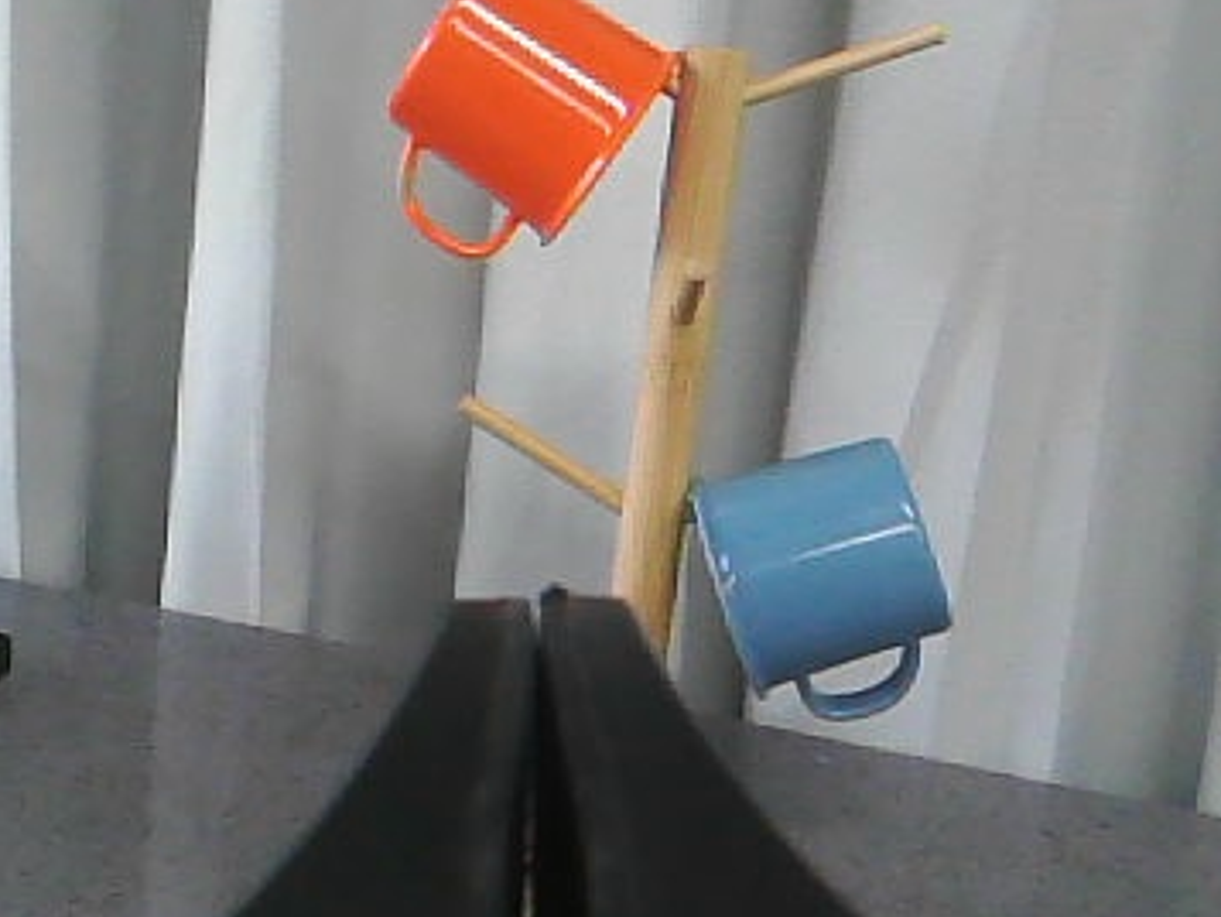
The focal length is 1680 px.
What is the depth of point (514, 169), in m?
0.519
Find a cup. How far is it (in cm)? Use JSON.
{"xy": [819, 549], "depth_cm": 53.0}
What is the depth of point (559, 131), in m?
0.508
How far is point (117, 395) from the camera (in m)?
0.791
